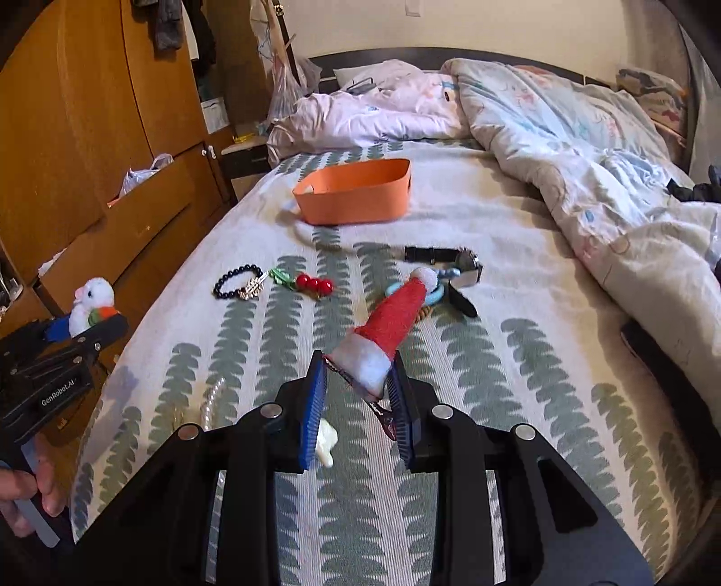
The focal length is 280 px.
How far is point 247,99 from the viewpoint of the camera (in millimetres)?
1383

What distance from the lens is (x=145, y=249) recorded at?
0.84 metres

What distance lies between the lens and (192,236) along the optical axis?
1.14 m

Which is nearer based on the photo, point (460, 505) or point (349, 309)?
point (460, 505)

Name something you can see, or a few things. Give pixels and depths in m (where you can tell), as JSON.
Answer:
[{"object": "rumpled duvet", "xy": [586, 180]}, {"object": "red Santa hat clip", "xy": [387, 333], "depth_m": 0.109}, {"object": "orange bin", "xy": [355, 192], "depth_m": 0.401}, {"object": "watch", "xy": [450, 256], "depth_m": 0.334}, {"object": "red cherry clip", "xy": [311, 283], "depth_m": 0.344}, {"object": "cream shell-shaped clip", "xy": [326, 443], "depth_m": 0.183}]

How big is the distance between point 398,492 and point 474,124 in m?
0.93

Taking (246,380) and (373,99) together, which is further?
(373,99)

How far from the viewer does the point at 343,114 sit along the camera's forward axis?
30.04 inches

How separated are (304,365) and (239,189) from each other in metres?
1.59

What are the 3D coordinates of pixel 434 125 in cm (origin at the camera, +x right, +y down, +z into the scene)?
(25.5, -53.2, 77.4)

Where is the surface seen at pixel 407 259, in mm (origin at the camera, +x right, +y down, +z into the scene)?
(65, -37, 348)

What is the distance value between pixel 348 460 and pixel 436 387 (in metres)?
0.09

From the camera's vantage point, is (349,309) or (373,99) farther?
(373,99)

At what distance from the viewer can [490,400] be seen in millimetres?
193

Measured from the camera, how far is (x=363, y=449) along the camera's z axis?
0.19 m

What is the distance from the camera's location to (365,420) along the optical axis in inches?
8.14

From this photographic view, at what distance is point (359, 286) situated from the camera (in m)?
0.34
